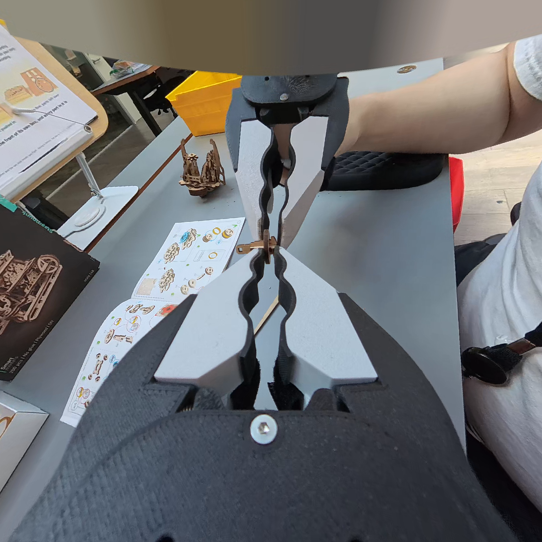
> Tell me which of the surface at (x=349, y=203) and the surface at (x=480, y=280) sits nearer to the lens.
surface at (x=480, y=280)
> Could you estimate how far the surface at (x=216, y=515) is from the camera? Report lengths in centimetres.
3.9
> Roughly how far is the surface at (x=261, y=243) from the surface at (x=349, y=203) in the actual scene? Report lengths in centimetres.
20.9
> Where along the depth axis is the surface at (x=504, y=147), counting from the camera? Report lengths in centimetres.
123.9
